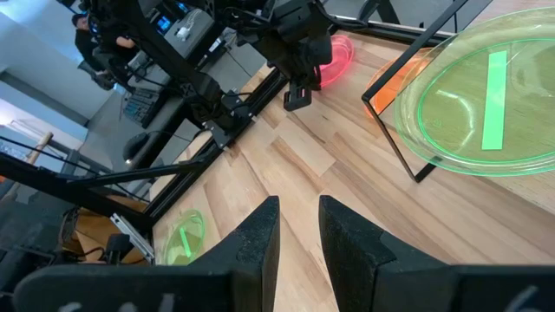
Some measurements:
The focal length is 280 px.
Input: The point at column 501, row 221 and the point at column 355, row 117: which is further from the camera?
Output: the point at column 355, row 117
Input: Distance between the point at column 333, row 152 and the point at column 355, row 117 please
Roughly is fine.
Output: 0.08 meters
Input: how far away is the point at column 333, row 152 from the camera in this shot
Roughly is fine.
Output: 0.50 meters
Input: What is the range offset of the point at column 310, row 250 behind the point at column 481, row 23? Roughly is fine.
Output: 0.17 meters
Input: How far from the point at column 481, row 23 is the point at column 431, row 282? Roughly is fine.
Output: 0.31 meters
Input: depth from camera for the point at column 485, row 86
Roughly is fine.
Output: 0.23 meters
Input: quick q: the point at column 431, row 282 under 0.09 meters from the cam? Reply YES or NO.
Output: YES
